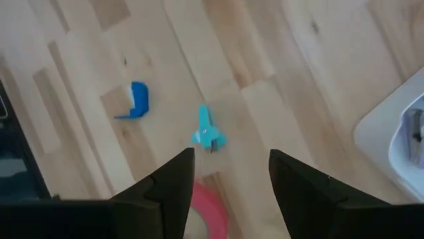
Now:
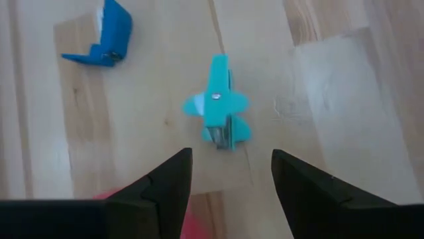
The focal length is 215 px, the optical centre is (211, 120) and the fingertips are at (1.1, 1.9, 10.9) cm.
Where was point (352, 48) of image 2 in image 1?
[269, 87]
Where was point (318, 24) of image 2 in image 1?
[249, 75]
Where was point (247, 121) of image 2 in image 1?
[223, 134]
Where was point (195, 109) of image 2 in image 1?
[196, 140]
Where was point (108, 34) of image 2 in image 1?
[138, 101]
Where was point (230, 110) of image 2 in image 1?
[212, 137]
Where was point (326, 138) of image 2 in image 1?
[266, 139]
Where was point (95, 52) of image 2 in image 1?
[133, 113]
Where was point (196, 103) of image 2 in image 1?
[196, 137]
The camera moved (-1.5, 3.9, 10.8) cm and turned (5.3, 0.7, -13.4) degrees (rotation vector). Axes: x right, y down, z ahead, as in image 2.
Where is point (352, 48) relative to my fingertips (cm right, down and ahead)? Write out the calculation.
Match in image 1: (269, 87)
Lens distortion: small
Corrected for the turn = (269, 87) rotated by (-5.3, -0.7, 13.4) degrees = (270, 121)
Shift in x = 270 − 352 = -82 px
Pixels from centre = 270 − 211 = 59 px
Depth = (focal length × move right − pixels from centre × move ahead) / shift = (215 × (-1.5) − 59 × 10.8) / (-82) = (-322.5 − 637.2) / (-82) = -959.7 / (-82) = 11.7 cm
Right of the camera = (x − centre x) × depth / focal length = (352 − 211) × 11.7 / 215 = 7.7 cm
Down from the camera = (y − centre y) × depth / focal length = (48 − 120) × 11.7 / 215 = -3.9 cm
Offset = (right, down, depth) − fingertips = (7.7, -3.9, 11.7) − (1.1, 1.9, 10.9) = (6.6, -5.8, 0.8) cm
Between the fingers? no
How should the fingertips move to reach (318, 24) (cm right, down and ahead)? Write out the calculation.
Match in image 1: (249, 75)
Lens distortion: small
Corrected for the turn = (249, 75) rotated by (-5.3, -0.7, 13.4) degrees = (253, 105)
Shift in y = 105 − 24 = 81 px
Pixels from centre = 105 − 120 = -15 px
Depth = (focal length × move down − pixels from centre × move ahead) / shift = (215 × 3.9 − (-15) × 10.8) / 81 = (838.5 − (-162)) / 81 = 1000.5 / 81 = 12.4 cm
Right of the camera = (x − centre x) × depth / focal length = (318 − 211) × 12.4 / 215 = 6.2 cm
Down from the camera = (y − centre y) × depth / focal length = (24 − 120) × 12.4 / 215 = -5.5 cm
Offset = (right, down, depth) − fingertips = (6.2, -5.5, 12.4) − (1.1, 1.9, 10.9) = (5.1, -7.4, 1.5) cm
Between the fingers? no
